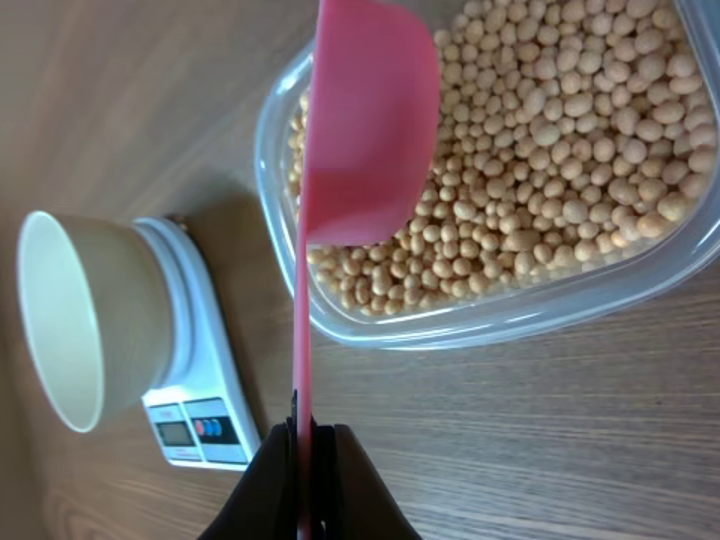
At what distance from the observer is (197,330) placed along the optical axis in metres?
0.357

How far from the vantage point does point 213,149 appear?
35.1 cm

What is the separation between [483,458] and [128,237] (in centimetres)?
27.5

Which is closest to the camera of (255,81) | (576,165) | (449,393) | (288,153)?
(576,165)

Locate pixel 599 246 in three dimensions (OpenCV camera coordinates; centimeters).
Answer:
(7.4, -0.7, 15.9)

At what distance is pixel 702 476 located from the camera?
0.615 ft

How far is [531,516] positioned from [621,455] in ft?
0.184

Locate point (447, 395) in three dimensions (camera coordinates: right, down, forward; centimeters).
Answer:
(4.4, 6.4, 25.3)

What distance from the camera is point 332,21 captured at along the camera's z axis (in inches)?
4.50

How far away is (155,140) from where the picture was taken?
40.5cm

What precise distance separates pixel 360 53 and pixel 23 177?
0.760m

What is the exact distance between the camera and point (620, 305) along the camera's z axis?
0.437ft

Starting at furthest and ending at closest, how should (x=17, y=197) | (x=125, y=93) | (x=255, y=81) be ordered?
(x=17, y=197) > (x=125, y=93) > (x=255, y=81)

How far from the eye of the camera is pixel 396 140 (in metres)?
0.120

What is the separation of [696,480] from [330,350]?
0.183m

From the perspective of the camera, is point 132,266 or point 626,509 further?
point 132,266

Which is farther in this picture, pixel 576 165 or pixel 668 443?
pixel 668 443

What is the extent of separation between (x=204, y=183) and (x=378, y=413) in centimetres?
21.5

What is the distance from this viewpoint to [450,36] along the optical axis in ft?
0.575

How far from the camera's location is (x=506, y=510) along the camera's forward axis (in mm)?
240

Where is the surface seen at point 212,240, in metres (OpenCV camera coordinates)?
(-0.116, -0.023, 0.370)

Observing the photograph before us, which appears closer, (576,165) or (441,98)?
(576,165)

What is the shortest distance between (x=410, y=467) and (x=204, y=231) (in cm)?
23.0

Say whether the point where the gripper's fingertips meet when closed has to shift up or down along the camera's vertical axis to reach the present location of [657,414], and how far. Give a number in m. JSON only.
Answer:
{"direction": "down", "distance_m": 0.020}

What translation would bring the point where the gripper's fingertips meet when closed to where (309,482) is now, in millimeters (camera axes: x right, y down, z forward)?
(1, 0, -16)

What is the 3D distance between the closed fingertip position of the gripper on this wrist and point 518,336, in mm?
83

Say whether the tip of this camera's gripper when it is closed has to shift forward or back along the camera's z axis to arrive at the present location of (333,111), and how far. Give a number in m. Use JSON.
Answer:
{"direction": "forward", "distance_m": 0.019}
